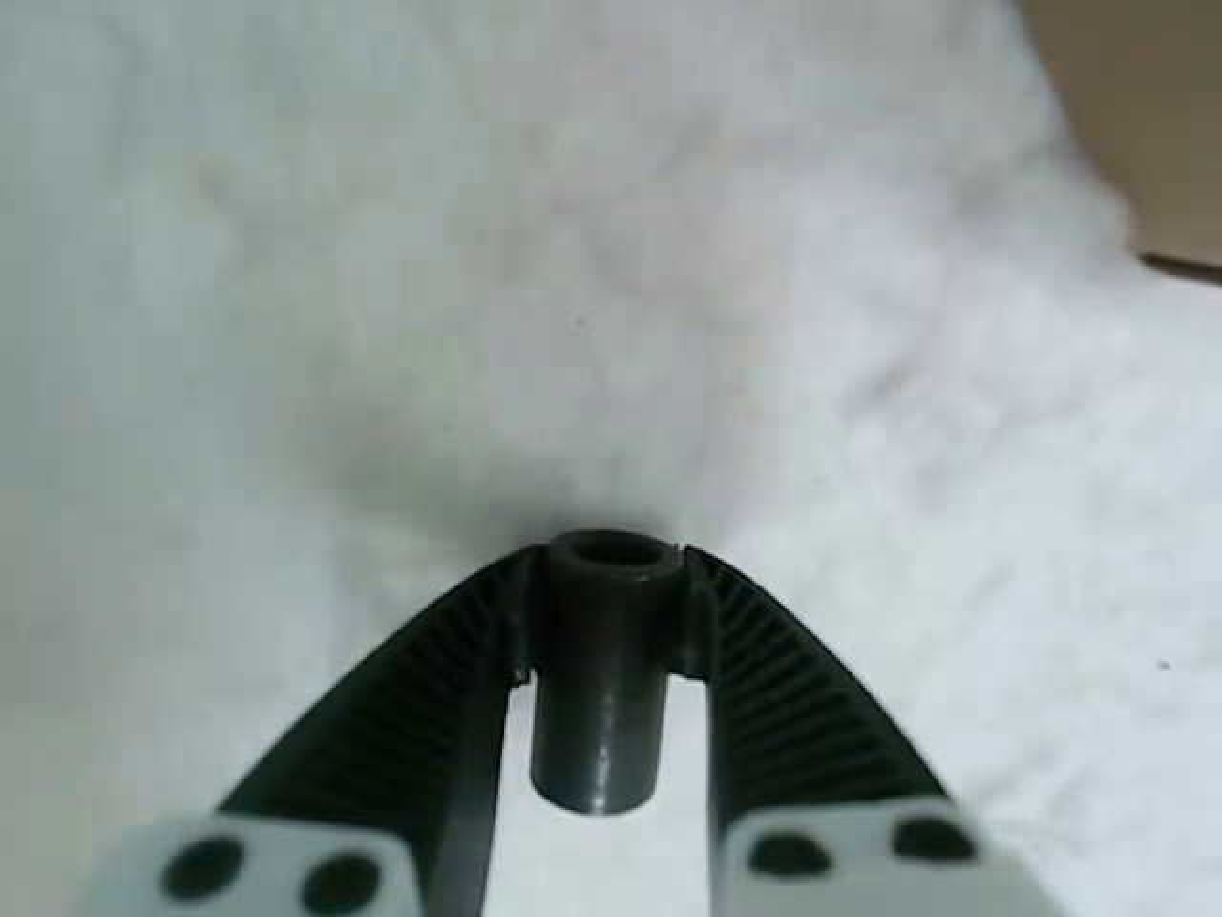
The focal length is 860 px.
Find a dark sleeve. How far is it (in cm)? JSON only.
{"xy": [606, 673], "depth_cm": 11.6}
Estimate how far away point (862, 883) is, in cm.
7.1
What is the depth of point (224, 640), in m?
0.130
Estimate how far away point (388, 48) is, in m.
0.108
